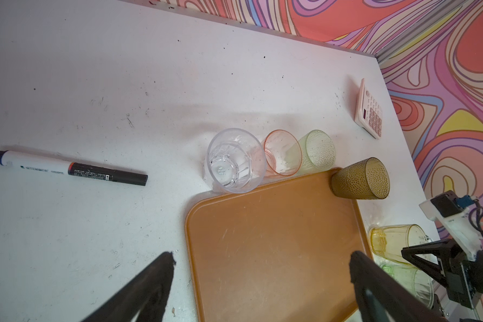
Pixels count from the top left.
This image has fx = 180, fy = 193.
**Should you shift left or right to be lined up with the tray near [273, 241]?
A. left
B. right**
B. right

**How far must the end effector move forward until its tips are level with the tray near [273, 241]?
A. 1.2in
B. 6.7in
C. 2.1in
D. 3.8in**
B. 6.7in

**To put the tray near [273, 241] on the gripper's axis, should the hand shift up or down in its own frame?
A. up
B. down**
B. down

